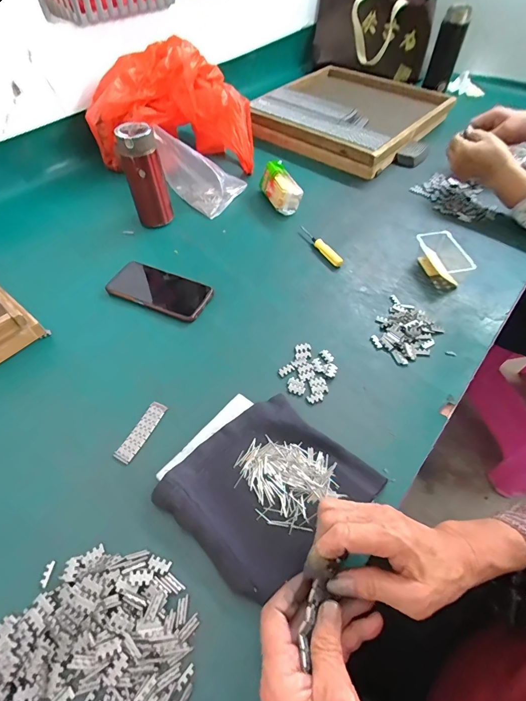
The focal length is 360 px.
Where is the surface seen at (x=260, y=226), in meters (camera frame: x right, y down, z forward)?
(-0.005, -0.235, 0.678)

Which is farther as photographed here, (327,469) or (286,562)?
(327,469)

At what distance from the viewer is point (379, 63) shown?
1.027 meters

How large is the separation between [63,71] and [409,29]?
2.798 feet

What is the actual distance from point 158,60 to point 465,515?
131.1 cm

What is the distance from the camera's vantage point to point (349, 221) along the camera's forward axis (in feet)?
2.254

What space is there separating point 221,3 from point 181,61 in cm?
37.1

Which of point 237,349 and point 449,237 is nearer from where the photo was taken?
point 237,349

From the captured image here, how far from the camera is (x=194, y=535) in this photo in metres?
0.356

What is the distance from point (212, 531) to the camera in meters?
0.352

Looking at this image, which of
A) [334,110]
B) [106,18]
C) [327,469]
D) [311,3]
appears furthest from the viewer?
[311,3]

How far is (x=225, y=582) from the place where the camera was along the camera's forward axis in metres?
0.338

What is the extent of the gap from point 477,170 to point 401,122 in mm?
385

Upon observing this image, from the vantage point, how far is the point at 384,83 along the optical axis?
0.913m

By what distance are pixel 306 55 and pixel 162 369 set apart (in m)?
1.111

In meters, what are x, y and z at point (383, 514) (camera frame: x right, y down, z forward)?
(0.097, 0.132, 0.288)

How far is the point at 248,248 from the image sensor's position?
63.3cm

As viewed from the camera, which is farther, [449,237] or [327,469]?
[449,237]

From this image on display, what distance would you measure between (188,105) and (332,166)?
1.066ft

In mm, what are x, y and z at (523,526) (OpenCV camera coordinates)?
(224, 151, 306)

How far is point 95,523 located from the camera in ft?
1.238

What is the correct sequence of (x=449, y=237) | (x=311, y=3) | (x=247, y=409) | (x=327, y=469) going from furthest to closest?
(x=311, y=3) > (x=449, y=237) > (x=247, y=409) > (x=327, y=469)

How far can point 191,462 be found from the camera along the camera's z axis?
392 mm
